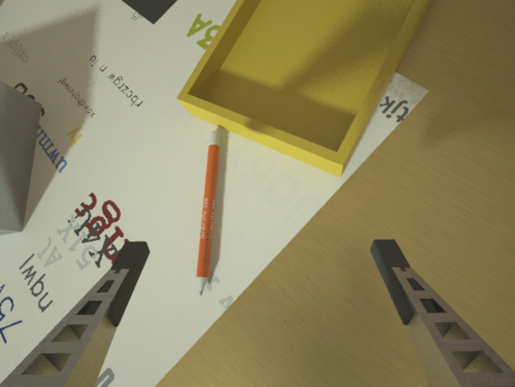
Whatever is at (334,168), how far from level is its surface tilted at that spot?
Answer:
90 degrees
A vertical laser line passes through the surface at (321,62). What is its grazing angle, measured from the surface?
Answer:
90 degrees
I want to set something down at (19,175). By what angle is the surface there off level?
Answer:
90 degrees
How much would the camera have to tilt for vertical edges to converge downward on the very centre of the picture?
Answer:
20 degrees
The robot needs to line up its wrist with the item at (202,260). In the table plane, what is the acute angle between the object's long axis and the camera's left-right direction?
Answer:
88 degrees
